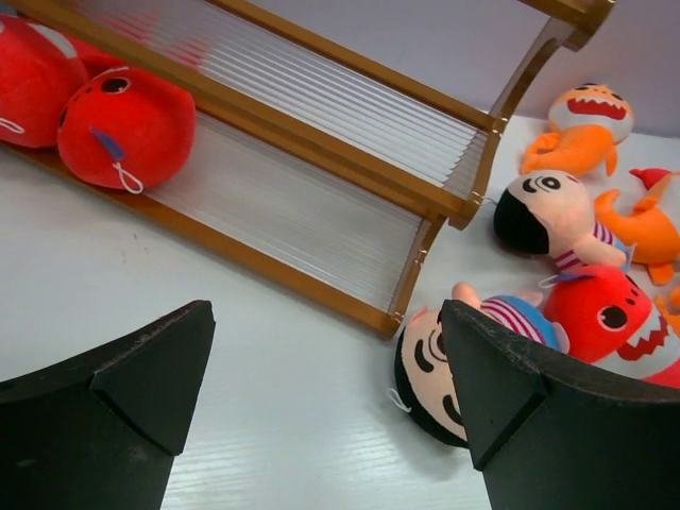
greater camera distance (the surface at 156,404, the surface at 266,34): surface at 266,34
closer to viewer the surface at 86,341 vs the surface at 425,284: surface at 86,341
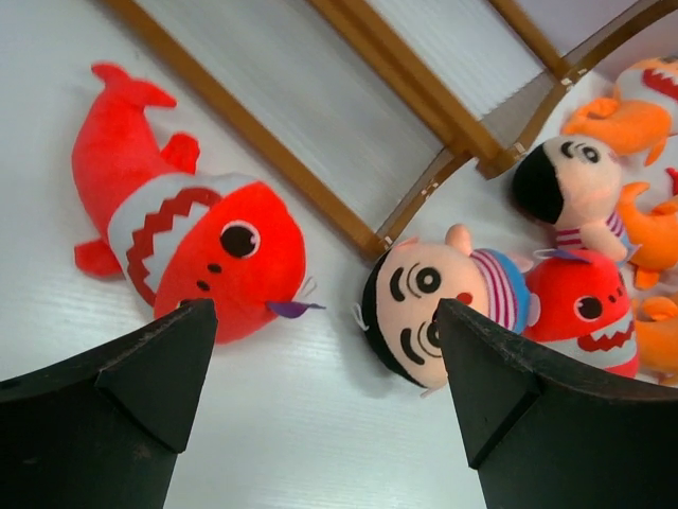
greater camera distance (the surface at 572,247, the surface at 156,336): surface at 572,247
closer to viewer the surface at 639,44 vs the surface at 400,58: surface at 400,58
